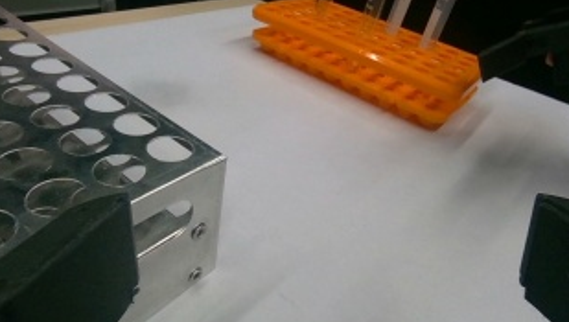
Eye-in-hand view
The extra depth of the spot at pixel (429, 142) over the spot at pixel (43, 201) is 0.229m.
Measured point to point, the spot at pixel (201, 45) and the spot at pixel (41, 170) are 0.342m apart.
Between the spot at pixel (41, 170) and the spot at pixel (358, 297), the one that lies farther from the camera is the spot at pixel (358, 297).
Taking depth into account, the spot at pixel (396, 131) and the spot at pixel (358, 297) are 0.199m apart.
The spot at pixel (201, 45) appears at a camera distance of 0.459m.
The distance from the camera to the spot at pixel (396, 131) is 0.370m.
A string stretched from the spot at pixel (429, 142) to the spot at pixel (308, 37) would measure 0.164m.
The spot at pixel (308, 37) appears at a camera distance of 0.418m.
